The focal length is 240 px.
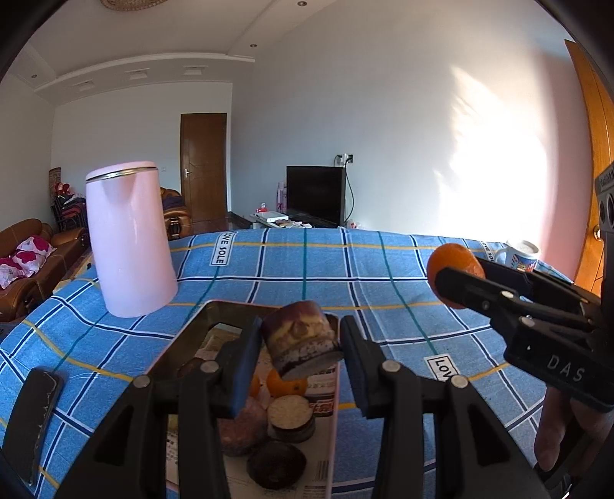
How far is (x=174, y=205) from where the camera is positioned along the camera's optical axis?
2.99 metres

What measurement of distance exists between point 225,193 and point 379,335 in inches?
174.90

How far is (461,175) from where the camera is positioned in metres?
0.98

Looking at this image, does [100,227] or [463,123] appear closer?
[100,227]

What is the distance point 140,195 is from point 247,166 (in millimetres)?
3479

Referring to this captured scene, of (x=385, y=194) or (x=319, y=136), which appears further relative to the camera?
(x=319, y=136)

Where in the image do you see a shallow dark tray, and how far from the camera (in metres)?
[192,334], 0.216 metres

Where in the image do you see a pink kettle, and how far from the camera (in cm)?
(129, 240), 25.0 cm

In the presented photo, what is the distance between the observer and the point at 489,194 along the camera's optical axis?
0.87m

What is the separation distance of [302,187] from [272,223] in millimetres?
427

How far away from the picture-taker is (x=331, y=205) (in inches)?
67.15

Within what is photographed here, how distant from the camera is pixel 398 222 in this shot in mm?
1427

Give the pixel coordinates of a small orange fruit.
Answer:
(286, 384)

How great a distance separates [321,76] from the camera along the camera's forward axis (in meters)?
1.64

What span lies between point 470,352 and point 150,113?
458.9cm

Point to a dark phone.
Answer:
[33,417]

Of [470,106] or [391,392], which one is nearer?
[391,392]

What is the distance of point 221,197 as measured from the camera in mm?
4159

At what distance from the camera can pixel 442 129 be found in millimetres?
988

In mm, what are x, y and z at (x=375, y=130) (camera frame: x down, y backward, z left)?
(-922, -1388, -526)

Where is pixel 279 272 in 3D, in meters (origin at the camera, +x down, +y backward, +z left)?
(0.016, -0.401, 0.036)
